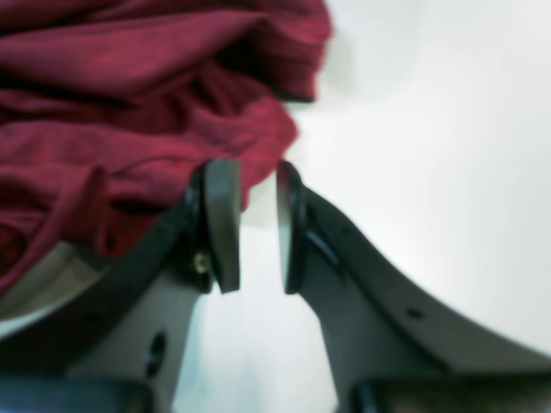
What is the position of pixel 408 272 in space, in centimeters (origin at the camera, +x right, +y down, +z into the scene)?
(7.0, 3.5, 17.1)

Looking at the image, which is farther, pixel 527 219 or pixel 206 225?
pixel 527 219

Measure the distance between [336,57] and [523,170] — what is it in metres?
0.137

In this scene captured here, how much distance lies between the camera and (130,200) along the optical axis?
15.0 cm

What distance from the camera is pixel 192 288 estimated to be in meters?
0.091

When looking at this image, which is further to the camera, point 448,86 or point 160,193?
point 448,86

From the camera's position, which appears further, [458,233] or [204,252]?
[458,233]

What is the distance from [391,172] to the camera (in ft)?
0.612

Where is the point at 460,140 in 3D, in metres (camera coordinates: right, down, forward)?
(0.115, -0.041, 0.203)

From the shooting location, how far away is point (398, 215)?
180 mm

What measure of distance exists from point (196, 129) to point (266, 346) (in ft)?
0.383

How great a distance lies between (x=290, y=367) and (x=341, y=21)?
21.4 cm

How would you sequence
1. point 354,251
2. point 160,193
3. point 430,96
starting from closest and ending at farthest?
point 354,251, point 160,193, point 430,96

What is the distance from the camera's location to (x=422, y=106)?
0.674 feet

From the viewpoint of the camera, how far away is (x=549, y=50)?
24.5 cm

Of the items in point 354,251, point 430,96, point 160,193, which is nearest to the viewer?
point 354,251

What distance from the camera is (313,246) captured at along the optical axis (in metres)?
0.084

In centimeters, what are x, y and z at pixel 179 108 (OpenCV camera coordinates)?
(-5.4, -5.4, 17.2)

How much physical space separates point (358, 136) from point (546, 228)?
0.410 ft

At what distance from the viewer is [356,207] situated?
0.176m

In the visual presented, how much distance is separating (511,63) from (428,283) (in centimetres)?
17.7

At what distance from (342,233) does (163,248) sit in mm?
44

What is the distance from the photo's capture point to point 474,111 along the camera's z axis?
212 millimetres
